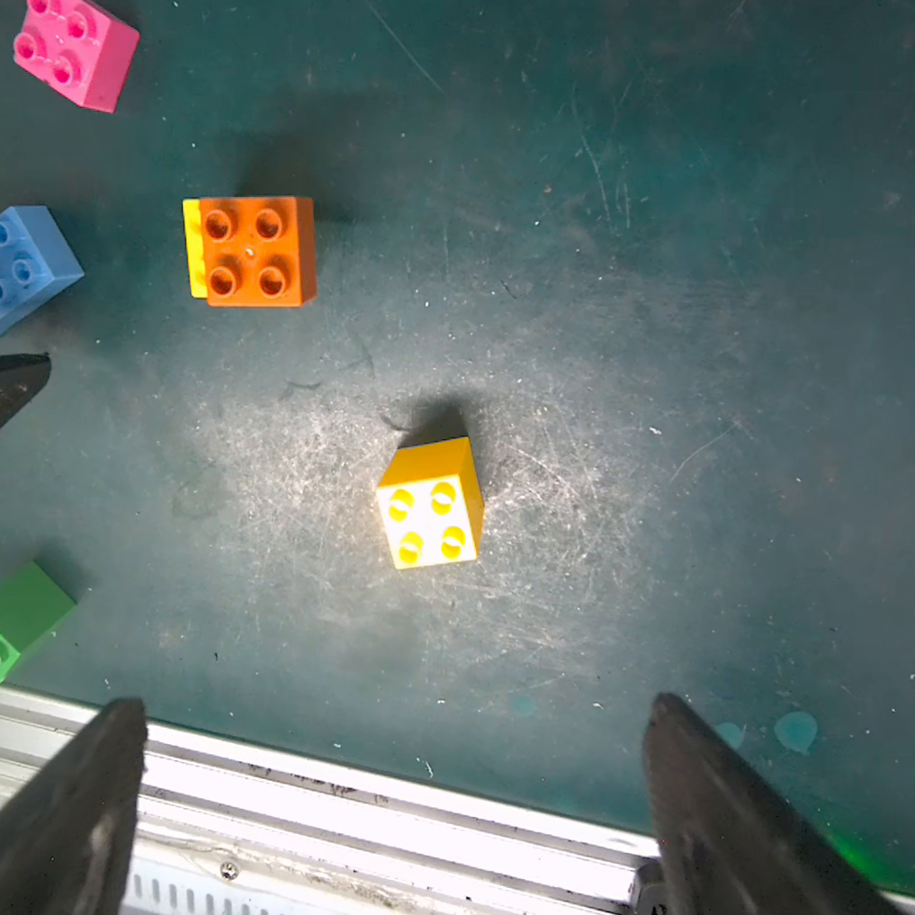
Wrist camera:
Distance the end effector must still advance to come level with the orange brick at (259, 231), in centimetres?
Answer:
~12.5 cm.
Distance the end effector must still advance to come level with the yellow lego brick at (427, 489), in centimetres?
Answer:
~12.0 cm.
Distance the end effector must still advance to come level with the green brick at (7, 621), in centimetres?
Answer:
~15.0 cm.
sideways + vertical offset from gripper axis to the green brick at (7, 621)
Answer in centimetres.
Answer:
Left by 18.0 cm, down by 13.3 cm.
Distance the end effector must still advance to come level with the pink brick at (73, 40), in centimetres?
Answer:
~19.1 cm.
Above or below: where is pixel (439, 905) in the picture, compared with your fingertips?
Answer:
Below.
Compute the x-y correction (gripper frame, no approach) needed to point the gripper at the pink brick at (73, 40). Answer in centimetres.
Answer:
Left by 11.5 cm, up by 9.7 cm.
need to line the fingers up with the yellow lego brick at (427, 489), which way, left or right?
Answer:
Right.
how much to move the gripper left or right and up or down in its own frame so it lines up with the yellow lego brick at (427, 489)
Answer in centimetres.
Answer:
Right by 1.7 cm, down by 3.9 cm.
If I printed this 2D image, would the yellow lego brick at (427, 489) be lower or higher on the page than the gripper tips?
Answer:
Higher.
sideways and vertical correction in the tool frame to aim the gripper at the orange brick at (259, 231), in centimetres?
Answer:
Left by 3.8 cm, up by 4.6 cm.
